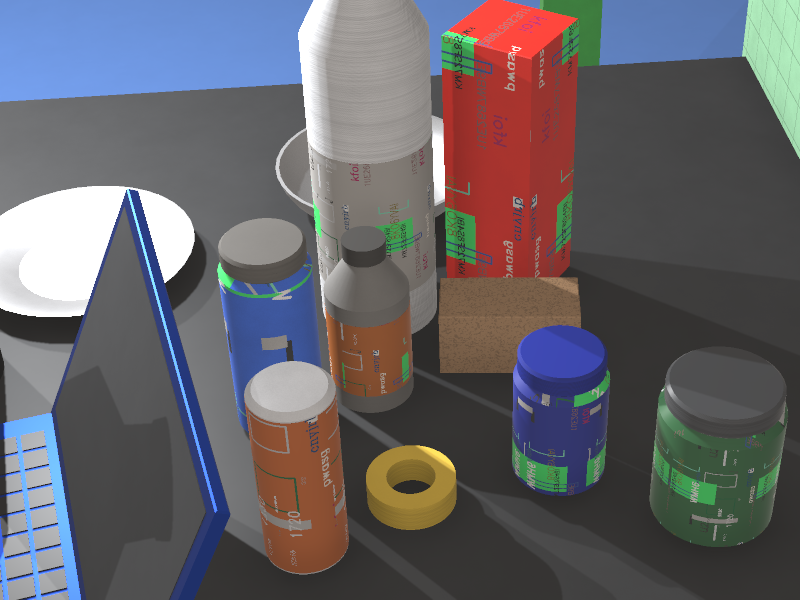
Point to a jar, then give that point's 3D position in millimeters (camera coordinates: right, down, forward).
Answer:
[560, 410], at (99, 68, 884)

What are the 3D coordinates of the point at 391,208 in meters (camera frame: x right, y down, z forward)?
(-0.006, -0.064, 1.003)

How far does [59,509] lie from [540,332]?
1.081 ft

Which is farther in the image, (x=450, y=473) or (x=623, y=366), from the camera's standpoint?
(x=623, y=366)

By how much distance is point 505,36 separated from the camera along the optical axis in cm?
99.1

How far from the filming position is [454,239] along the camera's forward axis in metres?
1.096

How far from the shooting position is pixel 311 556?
877mm

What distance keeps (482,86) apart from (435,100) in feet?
1.180

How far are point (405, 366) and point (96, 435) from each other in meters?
0.224

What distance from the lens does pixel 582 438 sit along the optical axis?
901 millimetres

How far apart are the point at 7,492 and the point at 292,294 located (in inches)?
9.07

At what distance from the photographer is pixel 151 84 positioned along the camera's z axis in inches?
119.99

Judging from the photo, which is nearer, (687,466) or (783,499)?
(687,466)

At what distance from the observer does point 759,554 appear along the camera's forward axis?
2.920ft

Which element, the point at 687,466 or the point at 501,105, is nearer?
the point at 687,466

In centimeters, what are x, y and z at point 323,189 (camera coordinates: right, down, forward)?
(-5.4, -7.8, 100.9)

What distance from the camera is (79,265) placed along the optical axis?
3.799ft

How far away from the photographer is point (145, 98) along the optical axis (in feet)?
4.533
